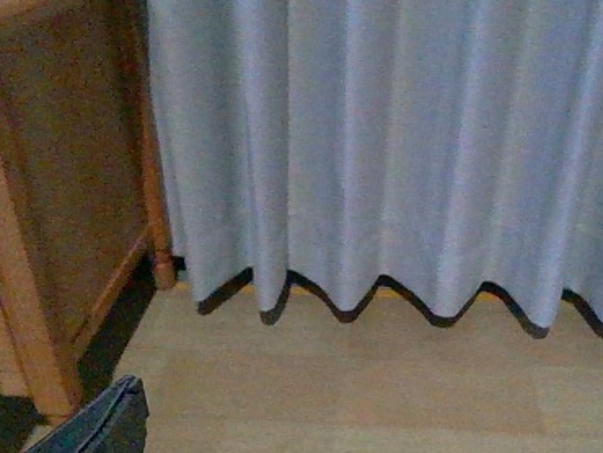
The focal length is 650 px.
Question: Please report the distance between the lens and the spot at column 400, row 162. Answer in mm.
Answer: Its depth is about 865 millimeters.

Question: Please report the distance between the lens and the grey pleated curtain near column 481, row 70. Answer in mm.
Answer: Its depth is about 746 millimeters.

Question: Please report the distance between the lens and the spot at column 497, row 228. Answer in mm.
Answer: Its depth is about 887 millimeters.

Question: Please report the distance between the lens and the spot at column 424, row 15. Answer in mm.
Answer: Its depth is about 772 millimeters.

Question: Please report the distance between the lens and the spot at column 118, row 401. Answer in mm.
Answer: Its depth is about 92 millimeters.

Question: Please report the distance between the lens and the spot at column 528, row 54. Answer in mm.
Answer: Its depth is about 767 millimeters.

